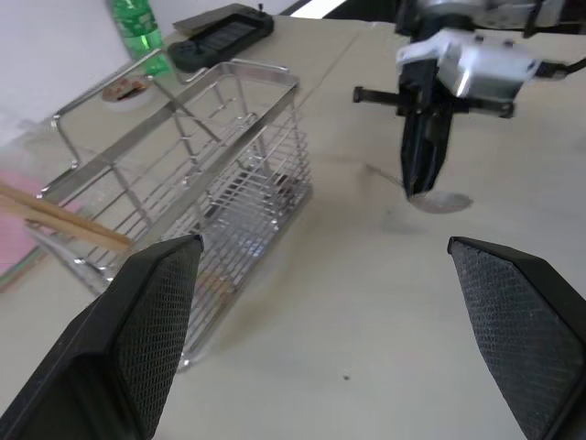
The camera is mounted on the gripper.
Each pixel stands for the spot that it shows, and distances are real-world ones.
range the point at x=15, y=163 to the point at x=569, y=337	61 centimeters.
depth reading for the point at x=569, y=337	6 centimeters.
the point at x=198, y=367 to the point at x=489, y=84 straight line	28 centimeters.
